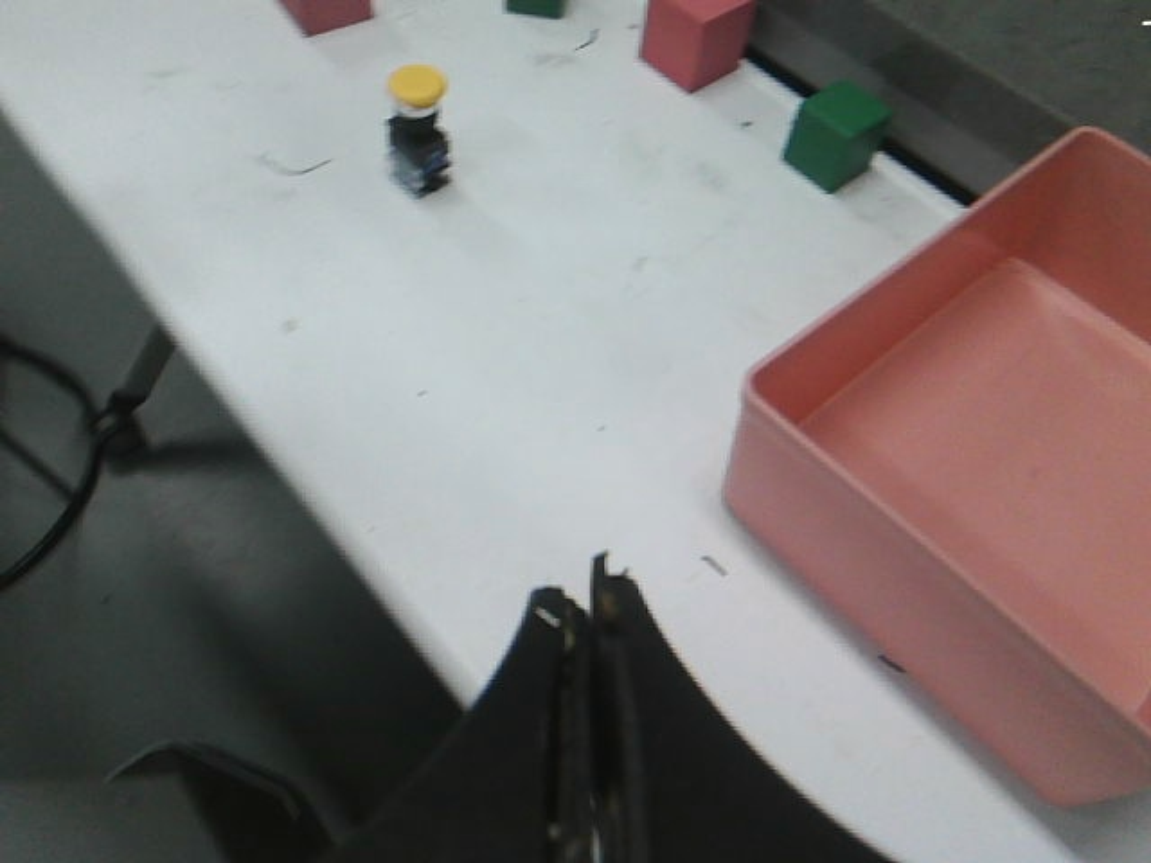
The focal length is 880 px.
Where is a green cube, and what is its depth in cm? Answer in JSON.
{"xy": [840, 121], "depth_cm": 60.0}
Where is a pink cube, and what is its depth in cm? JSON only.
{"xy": [693, 36], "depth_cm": 65.2}
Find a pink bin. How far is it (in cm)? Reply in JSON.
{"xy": [941, 453], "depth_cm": 50.6}
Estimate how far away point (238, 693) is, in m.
1.12
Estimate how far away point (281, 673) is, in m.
1.14
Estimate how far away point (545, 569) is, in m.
0.45
